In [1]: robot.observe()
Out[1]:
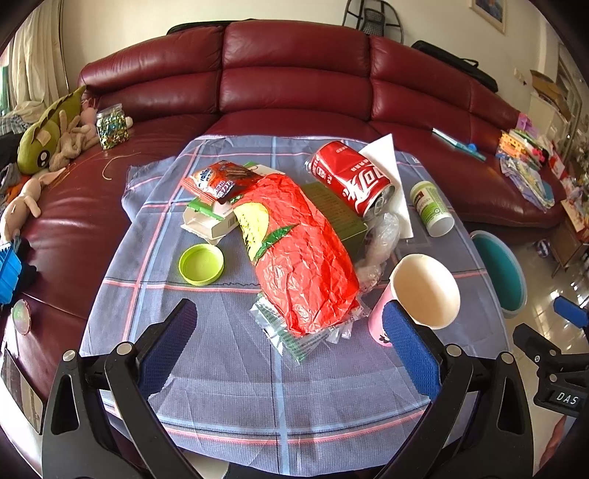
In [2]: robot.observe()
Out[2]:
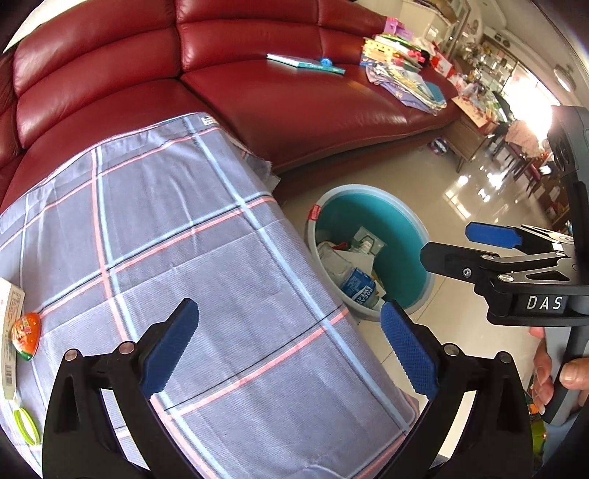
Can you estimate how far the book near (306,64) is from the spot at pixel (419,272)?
80.3 cm
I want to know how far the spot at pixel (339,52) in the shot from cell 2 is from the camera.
90.2 cm
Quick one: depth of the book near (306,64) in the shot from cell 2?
66.6 cm
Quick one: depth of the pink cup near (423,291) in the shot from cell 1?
18.5 cm
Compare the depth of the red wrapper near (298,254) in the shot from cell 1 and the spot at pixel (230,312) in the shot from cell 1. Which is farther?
the spot at pixel (230,312) in the shot from cell 1
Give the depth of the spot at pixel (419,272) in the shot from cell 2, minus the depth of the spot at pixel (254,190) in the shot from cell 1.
8.8 cm
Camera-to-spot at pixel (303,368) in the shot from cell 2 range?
17.3 cm
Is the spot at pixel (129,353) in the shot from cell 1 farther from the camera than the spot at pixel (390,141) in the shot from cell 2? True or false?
false
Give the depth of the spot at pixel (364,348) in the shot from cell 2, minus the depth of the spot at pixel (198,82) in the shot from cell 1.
-59.9 cm
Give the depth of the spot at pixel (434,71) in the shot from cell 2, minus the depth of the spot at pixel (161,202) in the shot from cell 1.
72.8 cm
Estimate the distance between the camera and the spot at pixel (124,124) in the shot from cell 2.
38.5 cm
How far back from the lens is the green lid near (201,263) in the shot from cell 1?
26.4 cm
